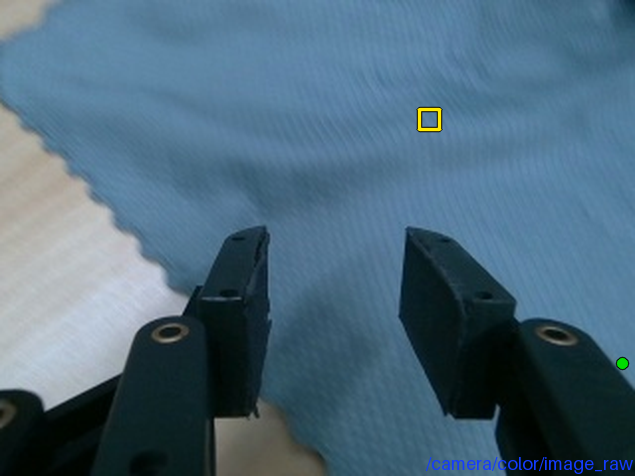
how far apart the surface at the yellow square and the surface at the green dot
about 3.7 inches

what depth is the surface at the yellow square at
about 6.0 inches

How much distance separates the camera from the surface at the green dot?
about 5.0 inches

